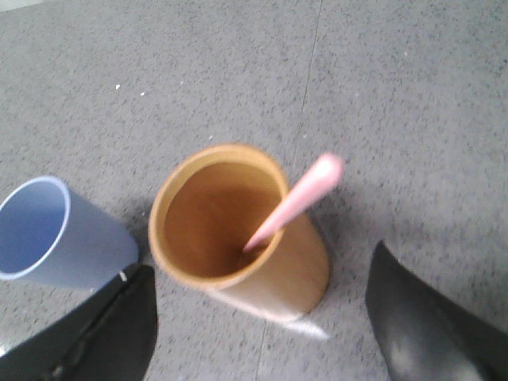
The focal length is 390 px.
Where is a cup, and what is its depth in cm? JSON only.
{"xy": [216, 198], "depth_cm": 26.4}
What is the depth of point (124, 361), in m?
0.09
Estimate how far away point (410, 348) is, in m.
0.09
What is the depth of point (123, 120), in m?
0.47
